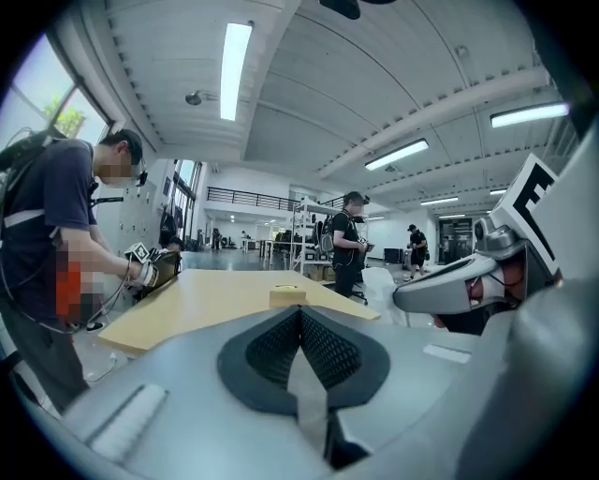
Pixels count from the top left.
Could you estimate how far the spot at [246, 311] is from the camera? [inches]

Roughly 20.0 inches from the viewpoint.

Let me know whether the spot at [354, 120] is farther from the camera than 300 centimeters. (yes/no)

no

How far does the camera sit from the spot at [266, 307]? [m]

That's 0.559 meters.

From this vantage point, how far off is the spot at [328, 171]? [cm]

Looks like 305.4 centimeters.

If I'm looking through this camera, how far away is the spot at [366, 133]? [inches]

Roughly 72.8 inches from the viewpoint.

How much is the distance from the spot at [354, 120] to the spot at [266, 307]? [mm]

It's about 2453 millimeters.

